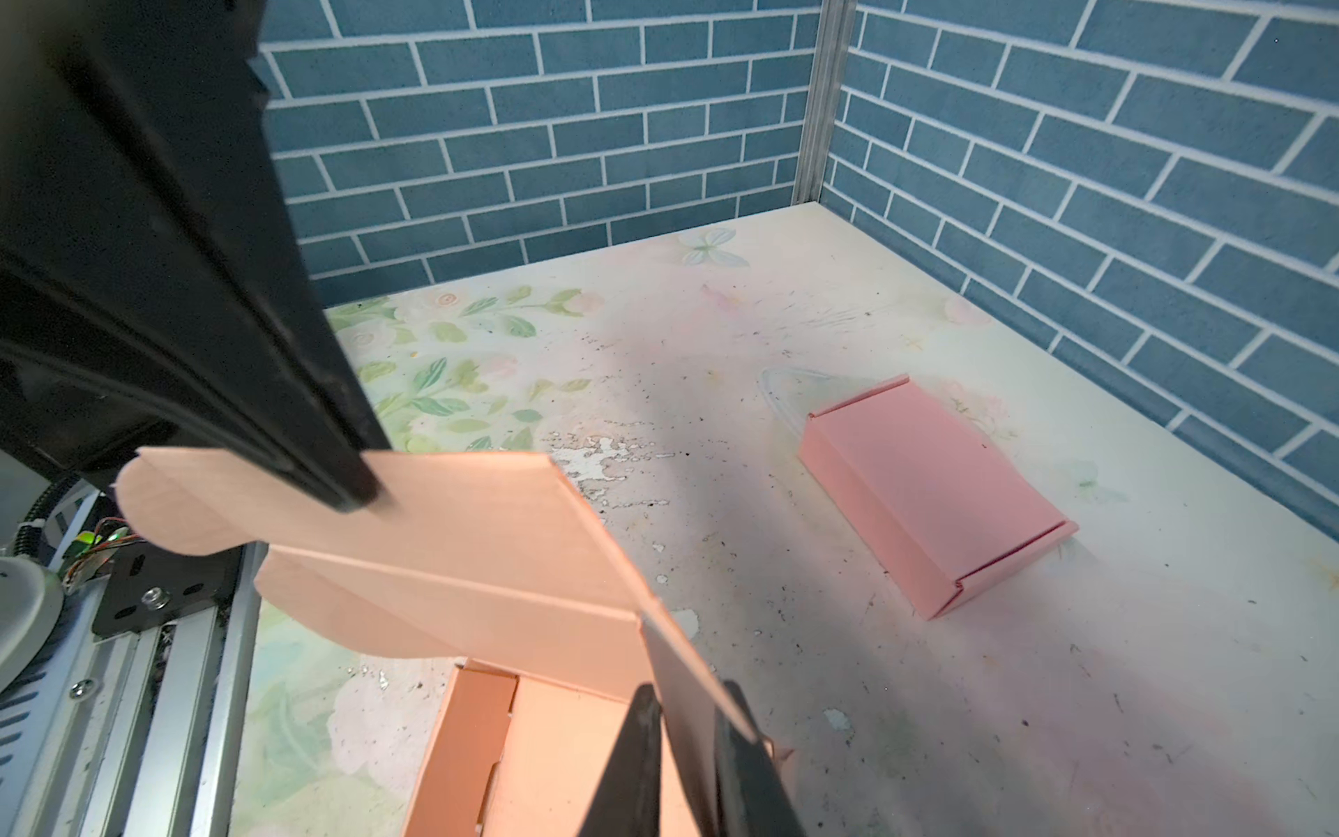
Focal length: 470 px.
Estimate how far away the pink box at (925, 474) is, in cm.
31.5
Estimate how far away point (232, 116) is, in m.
0.064
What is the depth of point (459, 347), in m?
0.493
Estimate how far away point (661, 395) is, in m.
0.447
